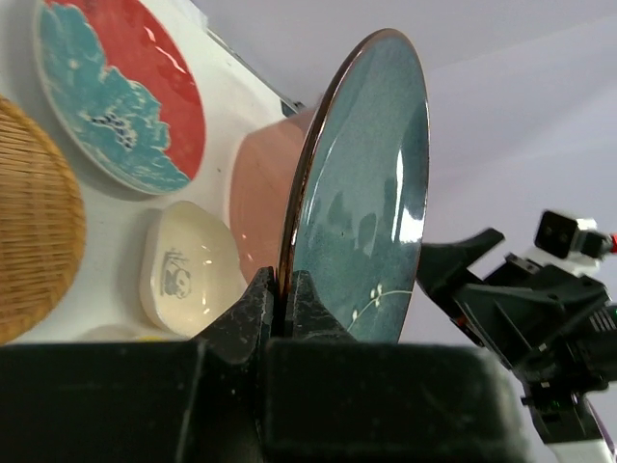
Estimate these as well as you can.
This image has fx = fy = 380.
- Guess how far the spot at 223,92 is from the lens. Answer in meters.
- I'd say 0.594 meters.
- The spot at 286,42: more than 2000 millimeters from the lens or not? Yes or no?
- no
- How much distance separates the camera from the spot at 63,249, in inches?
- The spot at 63,249 sits about 11.3 inches away.
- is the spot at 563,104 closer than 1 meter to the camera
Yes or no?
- yes
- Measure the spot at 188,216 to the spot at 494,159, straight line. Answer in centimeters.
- Close to 69.4 centimeters.
